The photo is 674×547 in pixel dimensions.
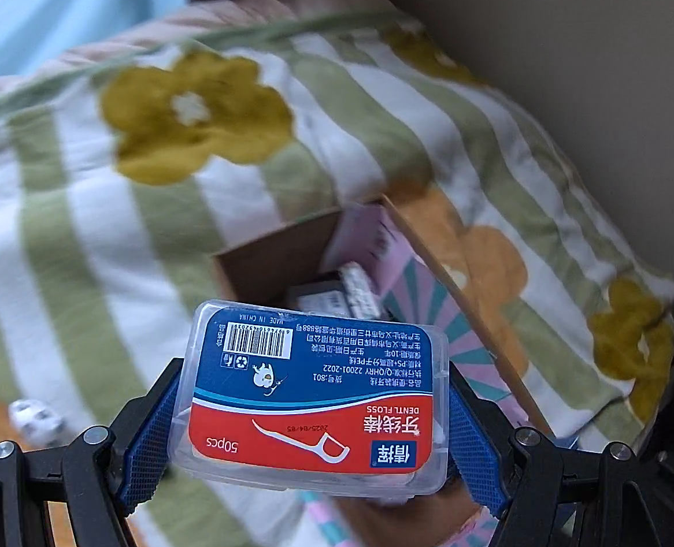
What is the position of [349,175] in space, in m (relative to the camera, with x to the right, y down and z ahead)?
(0.015, -0.113, 0.402)

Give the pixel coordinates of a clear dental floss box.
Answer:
(313, 397)

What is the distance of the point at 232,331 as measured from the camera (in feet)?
0.32

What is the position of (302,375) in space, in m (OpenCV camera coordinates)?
(-0.009, 0.027, 0.093)

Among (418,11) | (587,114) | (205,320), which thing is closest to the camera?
(205,320)

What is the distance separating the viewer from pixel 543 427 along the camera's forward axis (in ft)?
0.78

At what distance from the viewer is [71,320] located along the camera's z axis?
28.7 cm

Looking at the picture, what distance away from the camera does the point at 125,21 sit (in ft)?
2.02

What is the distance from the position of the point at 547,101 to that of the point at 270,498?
85.1 cm

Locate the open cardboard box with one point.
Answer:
(267, 259)

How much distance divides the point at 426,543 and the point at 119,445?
315 mm

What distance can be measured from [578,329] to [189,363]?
481mm

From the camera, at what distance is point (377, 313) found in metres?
0.33

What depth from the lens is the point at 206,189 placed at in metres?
0.35

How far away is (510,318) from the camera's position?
402 millimetres

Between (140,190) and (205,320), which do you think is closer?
(205,320)

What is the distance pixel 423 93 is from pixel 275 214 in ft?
0.95

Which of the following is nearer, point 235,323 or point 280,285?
point 235,323

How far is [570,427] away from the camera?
0.32 meters
